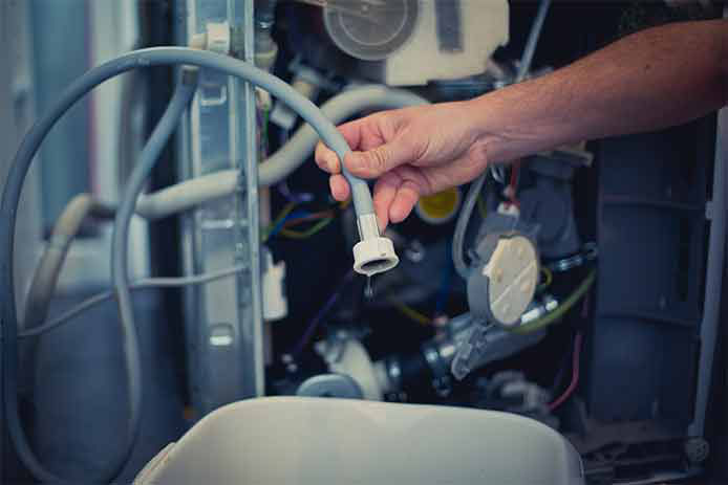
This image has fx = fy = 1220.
I need the actual distance from the flexible rubber hose @ (x=200, y=189) to the wire @ (x=133, y=286), not the on-screen one. I need it in meters. Just the number. 0.14
What is the depth value of the circular motor housing @ (x=504, y=279) in meters? Just the number. 1.29
Say the depth of the flexible rubber hose @ (x=200, y=189). I need it in meters. Just the number. 1.31
Say the depth of the spot at pixel (x=594, y=107). I need it in meters. Just the number. 1.26
Tell me the distance from the viewpoint to the green wire @ (x=559, y=308). I need it in meters. Just the number. 1.41
